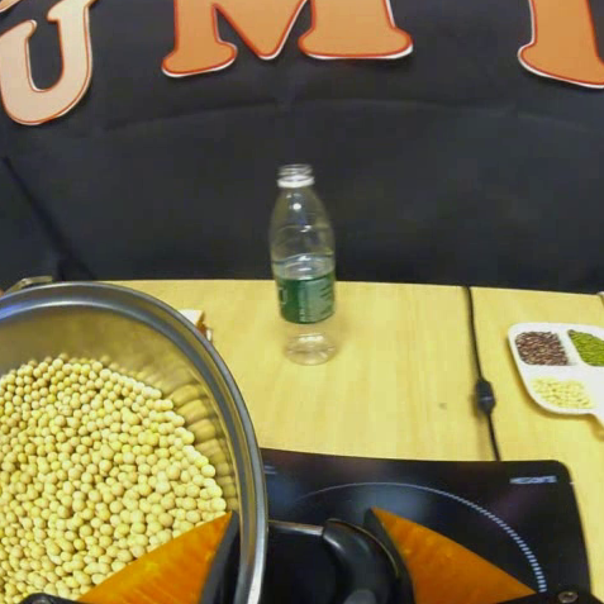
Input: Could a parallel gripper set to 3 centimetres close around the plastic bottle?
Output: nope
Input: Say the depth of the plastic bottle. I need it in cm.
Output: 35.6 centimetres
